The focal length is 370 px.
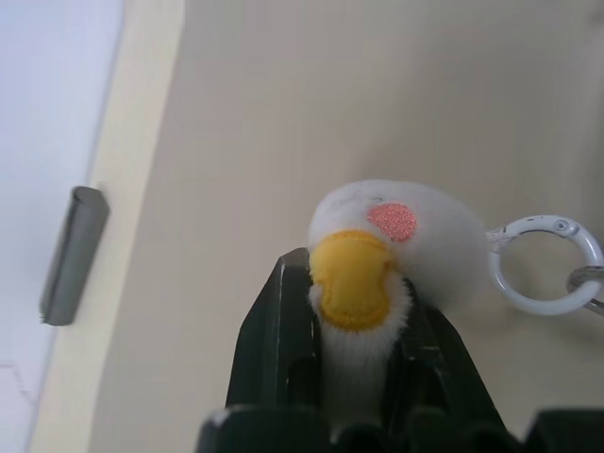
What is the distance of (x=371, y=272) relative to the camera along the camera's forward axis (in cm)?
6.3

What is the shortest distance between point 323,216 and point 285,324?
0.078 ft

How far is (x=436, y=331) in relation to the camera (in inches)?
2.52

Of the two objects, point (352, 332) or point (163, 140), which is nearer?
point (352, 332)

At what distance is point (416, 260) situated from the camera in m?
0.070

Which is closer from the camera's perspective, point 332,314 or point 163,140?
point 332,314

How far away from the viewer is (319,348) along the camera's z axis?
6.0 cm

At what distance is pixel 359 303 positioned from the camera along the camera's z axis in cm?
6.2

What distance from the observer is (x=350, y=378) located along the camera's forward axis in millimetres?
61

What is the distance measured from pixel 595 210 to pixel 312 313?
72mm

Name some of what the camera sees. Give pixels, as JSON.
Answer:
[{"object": "white metal clip ring", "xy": [551, 265]}]

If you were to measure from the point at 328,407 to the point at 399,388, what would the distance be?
0.012 meters

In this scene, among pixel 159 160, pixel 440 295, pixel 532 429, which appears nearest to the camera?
pixel 532 429

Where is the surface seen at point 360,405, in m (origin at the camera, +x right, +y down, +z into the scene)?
(0.010, 0.030, 0.062)

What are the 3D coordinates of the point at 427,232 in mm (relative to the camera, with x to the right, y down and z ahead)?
(24, 1, 70)

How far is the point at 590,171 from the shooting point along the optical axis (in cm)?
9.0

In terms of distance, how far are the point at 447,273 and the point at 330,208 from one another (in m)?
0.026

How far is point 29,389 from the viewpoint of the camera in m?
0.492
